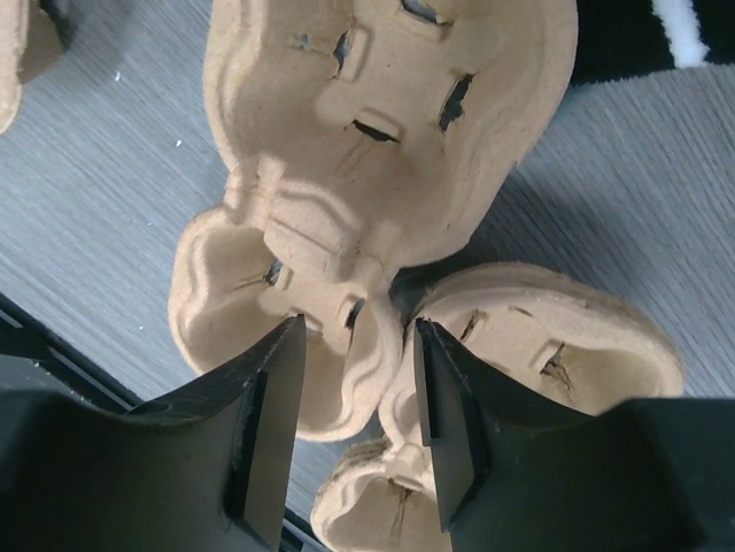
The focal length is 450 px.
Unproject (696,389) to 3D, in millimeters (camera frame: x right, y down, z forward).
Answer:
(166, 57, 225)

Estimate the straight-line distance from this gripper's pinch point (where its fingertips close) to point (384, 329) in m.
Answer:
0.02

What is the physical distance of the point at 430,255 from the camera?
146 millimetres

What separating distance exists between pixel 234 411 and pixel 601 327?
0.13 meters

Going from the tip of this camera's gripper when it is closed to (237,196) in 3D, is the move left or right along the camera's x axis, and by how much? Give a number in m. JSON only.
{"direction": "left", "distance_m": 0.046}

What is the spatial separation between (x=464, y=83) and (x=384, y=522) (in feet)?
0.81

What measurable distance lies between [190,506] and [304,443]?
0.25 metres

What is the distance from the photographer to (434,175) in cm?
16.9

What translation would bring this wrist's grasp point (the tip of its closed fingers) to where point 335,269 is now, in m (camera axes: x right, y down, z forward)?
(-0.009, -0.020, 0.011)

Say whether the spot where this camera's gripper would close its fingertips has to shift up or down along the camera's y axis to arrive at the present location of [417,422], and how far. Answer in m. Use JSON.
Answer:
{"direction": "down", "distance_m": 0.046}

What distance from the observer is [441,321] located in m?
0.16

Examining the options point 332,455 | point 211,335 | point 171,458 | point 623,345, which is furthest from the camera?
point 332,455

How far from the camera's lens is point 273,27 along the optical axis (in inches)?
5.46

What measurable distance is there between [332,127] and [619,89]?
4.22 inches

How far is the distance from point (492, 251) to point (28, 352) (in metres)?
0.31

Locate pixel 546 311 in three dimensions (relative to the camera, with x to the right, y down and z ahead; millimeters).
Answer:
(60, 12, 151)

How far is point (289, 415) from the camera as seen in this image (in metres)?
0.12

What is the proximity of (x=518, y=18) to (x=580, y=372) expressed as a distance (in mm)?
148

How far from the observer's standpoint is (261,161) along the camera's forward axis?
16.2 cm

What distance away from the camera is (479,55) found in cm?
16.2

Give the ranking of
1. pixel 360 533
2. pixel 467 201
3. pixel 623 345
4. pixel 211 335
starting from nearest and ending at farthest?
pixel 467 201 → pixel 623 345 → pixel 211 335 → pixel 360 533

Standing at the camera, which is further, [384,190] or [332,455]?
[332,455]

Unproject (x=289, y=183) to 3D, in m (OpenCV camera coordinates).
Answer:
(-0.028, -0.032, 0.157)

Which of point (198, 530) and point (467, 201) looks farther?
point (467, 201)

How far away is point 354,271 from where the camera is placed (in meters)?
0.16

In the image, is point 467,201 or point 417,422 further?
point 417,422

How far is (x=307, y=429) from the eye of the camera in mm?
207
